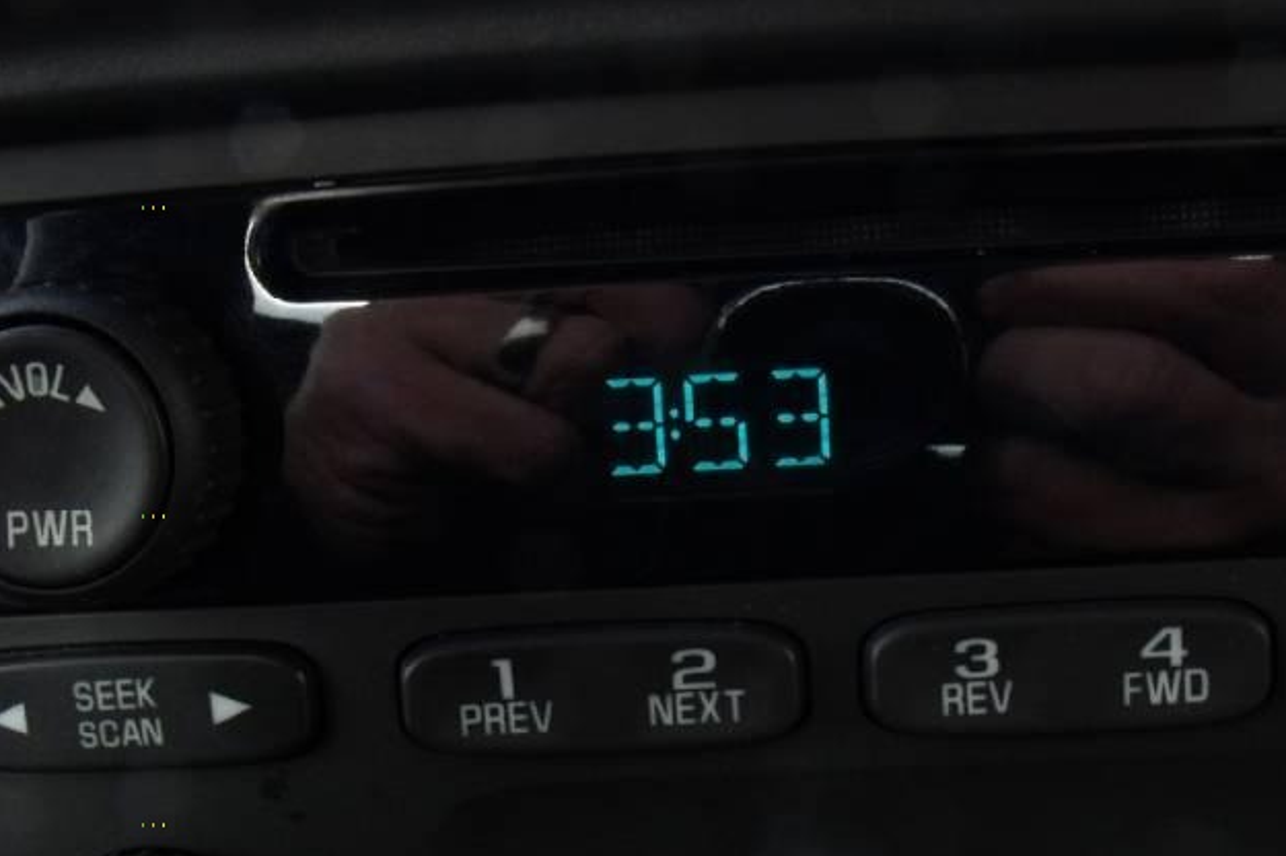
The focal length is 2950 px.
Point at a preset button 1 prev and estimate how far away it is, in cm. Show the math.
Location: (605, 690)
Edges: (404, 694), (803, 682)
Size in the image = sqrt((803 - 404)^2 + (694 - 682)^2) = 399 px
Actual size ≈ 3.9 cm
Distance = focal length * actual size / size in the image = 2950 * 3.9 / 399 = 28.8 cm
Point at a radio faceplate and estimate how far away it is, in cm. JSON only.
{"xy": [854, 809], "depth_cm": 29.1}
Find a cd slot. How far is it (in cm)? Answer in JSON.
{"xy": [933, 212], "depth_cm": 28.2}
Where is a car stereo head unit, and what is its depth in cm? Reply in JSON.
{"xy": [813, 375], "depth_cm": 28.1}
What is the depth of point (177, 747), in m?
0.287
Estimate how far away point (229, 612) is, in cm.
28.7
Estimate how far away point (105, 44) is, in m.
0.279
